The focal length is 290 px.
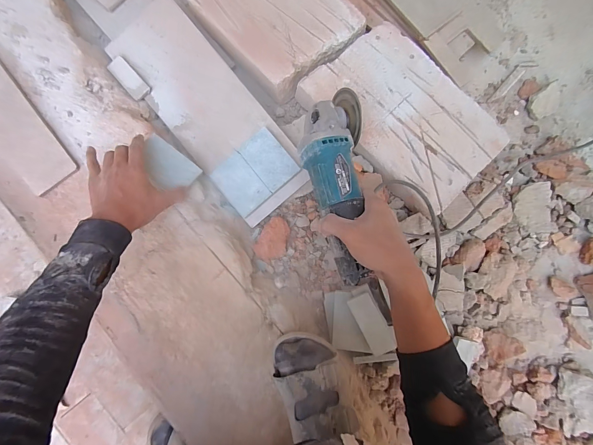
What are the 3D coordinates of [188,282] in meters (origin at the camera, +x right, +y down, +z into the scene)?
(-0.181, 0.100, 0.492)

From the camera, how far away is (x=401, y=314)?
0.33m

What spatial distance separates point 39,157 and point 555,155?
36.09 inches

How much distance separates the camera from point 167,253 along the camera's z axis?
49.3 cm

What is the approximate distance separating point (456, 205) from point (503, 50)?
1.088ft

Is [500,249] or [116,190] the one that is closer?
[116,190]

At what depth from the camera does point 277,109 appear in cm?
57.4

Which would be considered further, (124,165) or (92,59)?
(92,59)

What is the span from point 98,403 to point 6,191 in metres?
0.47

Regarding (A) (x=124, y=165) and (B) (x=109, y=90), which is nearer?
(A) (x=124, y=165)

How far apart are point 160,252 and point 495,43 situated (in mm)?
723

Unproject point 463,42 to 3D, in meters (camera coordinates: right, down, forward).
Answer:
(0.313, -0.337, 0.551)

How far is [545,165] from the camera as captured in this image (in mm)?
556

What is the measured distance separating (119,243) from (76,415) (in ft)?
1.80

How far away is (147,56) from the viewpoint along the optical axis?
53.5 centimetres

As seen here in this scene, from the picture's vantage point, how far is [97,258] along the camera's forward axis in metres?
0.33

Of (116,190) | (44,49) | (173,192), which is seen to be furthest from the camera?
(44,49)

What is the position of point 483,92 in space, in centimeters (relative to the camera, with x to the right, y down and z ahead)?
(37.4, -26.0, 58.8)

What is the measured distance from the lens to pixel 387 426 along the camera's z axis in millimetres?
516

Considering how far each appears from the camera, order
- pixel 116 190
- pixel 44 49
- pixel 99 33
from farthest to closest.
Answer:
pixel 99 33, pixel 44 49, pixel 116 190

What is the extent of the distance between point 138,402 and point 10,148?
0.56m

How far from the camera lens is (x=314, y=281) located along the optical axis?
546mm

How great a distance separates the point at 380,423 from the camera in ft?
1.69
